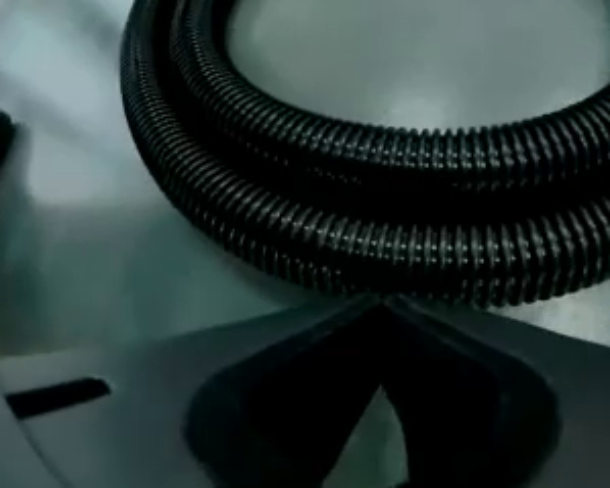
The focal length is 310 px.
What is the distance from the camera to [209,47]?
179 mm

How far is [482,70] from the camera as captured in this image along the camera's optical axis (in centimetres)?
14.4

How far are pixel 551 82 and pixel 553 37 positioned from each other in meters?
0.038

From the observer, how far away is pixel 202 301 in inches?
7.49

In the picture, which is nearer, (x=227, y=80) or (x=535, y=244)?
(x=535, y=244)

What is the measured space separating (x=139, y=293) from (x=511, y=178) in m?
0.227

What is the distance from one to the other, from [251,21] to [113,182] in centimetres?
16.8

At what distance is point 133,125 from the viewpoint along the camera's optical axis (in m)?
0.197

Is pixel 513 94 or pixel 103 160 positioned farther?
pixel 103 160

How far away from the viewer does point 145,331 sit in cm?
20.3

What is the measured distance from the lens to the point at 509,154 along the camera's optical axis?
0.107 meters

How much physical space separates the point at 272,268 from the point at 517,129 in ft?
0.421

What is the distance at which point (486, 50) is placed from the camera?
14.3 cm

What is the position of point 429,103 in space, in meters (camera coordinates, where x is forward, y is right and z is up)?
(0.155, 0.071, 0.080)

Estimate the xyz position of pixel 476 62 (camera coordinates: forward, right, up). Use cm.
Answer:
(14.5, 10.3, 10.8)

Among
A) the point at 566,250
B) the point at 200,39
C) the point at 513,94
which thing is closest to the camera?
the point at 566,250

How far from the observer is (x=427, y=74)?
0.156 m

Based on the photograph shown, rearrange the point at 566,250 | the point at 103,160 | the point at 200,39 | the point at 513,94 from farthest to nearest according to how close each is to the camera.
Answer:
the point at 103,160 > the point at 200,39 > the point at 513,94 > the point at 566,250

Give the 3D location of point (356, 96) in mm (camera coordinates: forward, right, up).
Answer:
(170, 29, 88)

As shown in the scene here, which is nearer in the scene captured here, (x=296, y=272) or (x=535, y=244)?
(x=535, y=244)

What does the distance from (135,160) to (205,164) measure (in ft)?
0.341

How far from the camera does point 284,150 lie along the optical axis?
0.480 ft

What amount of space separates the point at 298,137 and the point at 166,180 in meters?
0.086
